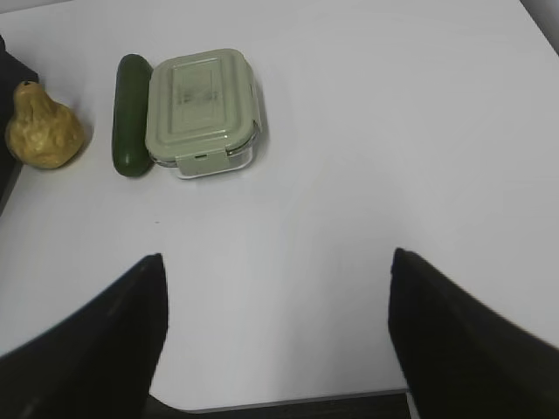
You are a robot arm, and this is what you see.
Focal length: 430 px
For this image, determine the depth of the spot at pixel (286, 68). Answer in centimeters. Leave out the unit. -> 50.0
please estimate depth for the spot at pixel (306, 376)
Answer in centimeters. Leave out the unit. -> 31.1
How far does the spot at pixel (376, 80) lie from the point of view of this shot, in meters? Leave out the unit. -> 0.472
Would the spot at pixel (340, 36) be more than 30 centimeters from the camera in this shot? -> yes
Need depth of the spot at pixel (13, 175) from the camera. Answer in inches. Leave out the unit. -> 17.8
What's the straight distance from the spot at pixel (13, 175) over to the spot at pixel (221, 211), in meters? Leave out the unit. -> 0.232
